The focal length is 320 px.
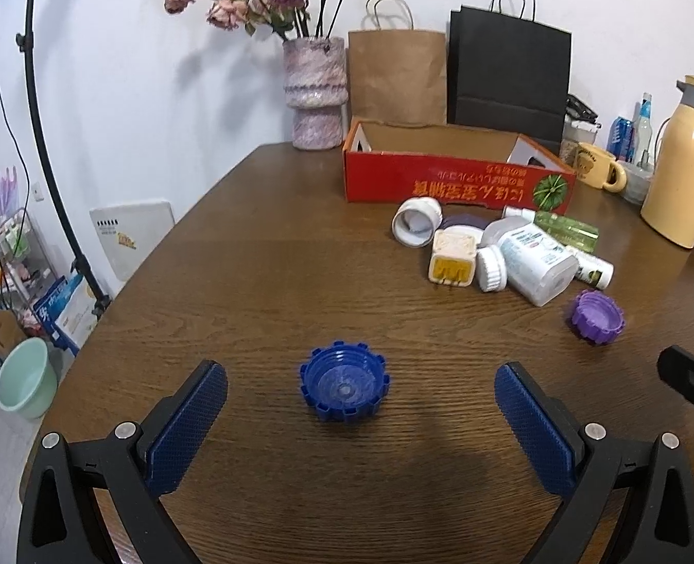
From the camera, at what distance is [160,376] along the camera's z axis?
0.662 ft

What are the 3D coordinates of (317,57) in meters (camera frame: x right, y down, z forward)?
(-0.059, -0.413, 0.477)

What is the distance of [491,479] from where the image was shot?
0.14m

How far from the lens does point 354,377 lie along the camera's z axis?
192 millimetres

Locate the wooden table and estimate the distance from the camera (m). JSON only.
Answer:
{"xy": [239, 263], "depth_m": 0.309}

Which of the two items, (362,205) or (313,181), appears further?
(313,181)

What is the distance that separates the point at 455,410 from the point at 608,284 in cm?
24.7

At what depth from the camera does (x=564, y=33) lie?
371mm

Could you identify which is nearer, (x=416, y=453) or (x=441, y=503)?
(x=441, y=503)

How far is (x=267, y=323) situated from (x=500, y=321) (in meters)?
0.19

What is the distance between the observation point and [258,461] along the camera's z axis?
159 millimetres

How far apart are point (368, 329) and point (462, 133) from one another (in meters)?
0.47

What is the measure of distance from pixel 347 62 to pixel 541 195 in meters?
0.49

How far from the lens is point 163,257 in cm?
32.5

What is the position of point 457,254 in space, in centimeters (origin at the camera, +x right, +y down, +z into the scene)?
(9.3, -2.3, 25.5)

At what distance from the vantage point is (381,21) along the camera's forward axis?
50.8 cm

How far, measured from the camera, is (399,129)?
536mm

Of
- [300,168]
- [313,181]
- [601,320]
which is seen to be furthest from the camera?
[300,168]
